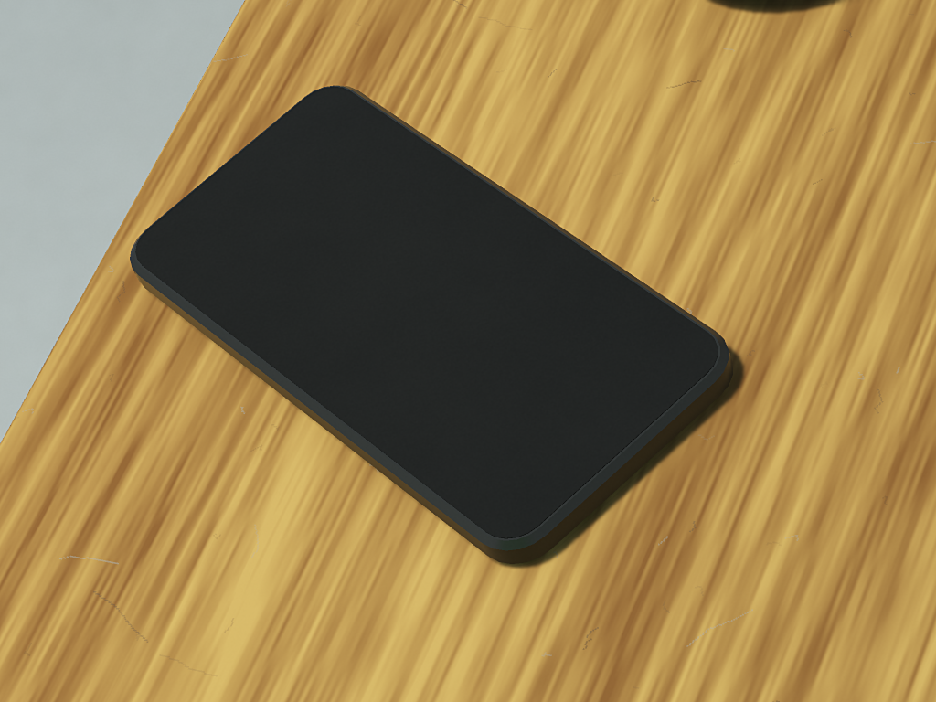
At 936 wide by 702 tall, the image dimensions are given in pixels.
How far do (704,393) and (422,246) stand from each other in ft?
0.278

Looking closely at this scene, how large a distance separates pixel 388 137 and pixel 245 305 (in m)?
0.057

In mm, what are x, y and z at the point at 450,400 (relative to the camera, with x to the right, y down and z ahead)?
(-4, 11, 746)

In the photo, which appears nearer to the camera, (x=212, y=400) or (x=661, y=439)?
(x=661, y=439)

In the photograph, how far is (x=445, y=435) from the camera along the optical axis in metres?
0.740

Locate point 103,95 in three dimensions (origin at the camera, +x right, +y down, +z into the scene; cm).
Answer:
(-19.4, -13.6, 178.8)

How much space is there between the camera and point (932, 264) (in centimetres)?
74.4

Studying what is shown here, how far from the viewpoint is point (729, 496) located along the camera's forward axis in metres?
0.719

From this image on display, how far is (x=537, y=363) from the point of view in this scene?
74.6 centimetres

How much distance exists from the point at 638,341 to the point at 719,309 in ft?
0.074

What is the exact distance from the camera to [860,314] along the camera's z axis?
0.740 m

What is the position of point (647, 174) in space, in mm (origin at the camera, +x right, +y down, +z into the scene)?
(42, -41, 784)

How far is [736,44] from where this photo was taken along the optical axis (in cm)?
80.3

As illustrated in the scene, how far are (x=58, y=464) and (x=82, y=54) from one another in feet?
3.473

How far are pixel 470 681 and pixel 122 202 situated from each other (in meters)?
1.052

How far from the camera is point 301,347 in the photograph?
768 mm

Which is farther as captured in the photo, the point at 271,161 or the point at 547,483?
the point at 271,161

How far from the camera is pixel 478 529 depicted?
2.366ft

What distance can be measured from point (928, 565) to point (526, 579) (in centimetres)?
8.6

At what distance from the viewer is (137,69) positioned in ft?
5.885
